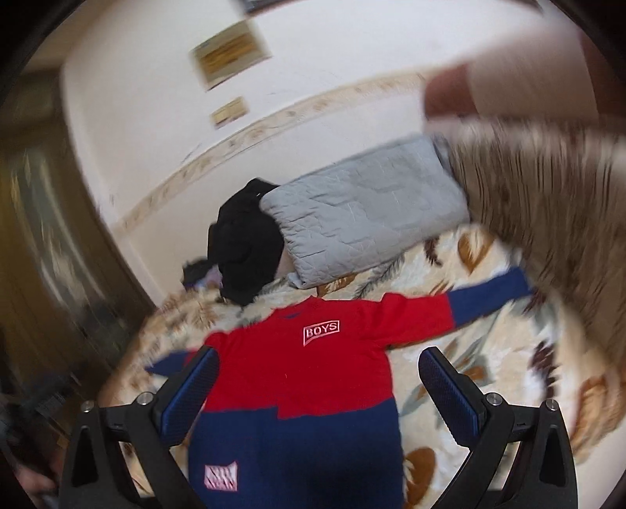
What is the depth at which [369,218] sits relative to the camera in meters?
0.66

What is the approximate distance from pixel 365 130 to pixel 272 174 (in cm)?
45.6

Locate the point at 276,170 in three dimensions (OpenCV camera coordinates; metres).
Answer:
(-0.187, -0.473, 0.992)

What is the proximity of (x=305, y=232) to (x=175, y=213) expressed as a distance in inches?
34.59

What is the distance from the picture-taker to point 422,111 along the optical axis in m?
0.80

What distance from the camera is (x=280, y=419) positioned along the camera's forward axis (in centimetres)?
36.9

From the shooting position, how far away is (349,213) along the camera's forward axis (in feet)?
2.21

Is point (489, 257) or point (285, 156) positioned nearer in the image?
point (489, 257)

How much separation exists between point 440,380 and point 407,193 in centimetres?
66.1

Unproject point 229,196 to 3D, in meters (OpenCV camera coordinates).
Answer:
(-0.428, -0.384, 1.061)

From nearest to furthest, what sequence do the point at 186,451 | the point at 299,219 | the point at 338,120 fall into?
1. the point at 186,451
2. the point at 299,219
3. the point at 338,120

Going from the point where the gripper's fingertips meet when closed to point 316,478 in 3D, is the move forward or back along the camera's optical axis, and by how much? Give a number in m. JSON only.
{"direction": "forward", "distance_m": 0.128}

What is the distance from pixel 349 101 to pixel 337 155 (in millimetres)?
255

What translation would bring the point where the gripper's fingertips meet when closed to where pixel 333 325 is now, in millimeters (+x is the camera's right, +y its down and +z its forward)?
(34, 76, 405)

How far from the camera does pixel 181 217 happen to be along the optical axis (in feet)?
3.71

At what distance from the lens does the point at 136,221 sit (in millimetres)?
1148

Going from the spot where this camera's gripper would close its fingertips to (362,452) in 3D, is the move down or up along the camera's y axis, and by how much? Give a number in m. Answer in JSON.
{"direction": "down", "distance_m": 0.215}

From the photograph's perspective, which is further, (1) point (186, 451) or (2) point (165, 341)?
(2) point (165, 341)

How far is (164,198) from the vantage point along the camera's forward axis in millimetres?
1074

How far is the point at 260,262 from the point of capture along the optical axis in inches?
32.40

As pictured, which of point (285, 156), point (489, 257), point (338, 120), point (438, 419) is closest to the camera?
point (438, 419)

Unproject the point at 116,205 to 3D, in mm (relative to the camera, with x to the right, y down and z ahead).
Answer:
(-1293, -452, 1090)

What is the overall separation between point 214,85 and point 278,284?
0.98 meters

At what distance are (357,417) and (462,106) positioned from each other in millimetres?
858

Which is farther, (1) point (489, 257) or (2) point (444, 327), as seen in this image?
(1) point (489, 257)

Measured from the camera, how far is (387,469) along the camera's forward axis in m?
0.24

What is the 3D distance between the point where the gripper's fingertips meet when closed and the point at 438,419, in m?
0.28
